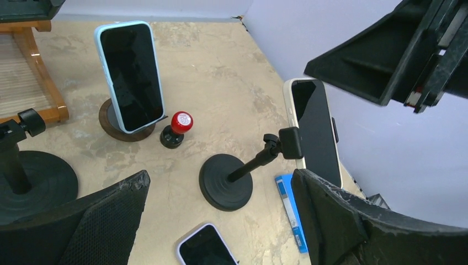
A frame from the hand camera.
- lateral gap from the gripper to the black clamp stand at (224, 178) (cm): 1.6 to the left
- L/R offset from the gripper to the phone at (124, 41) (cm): 13.5 to the left
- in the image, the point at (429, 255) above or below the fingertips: below
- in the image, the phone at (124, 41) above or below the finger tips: above
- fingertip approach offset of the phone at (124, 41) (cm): 20.7
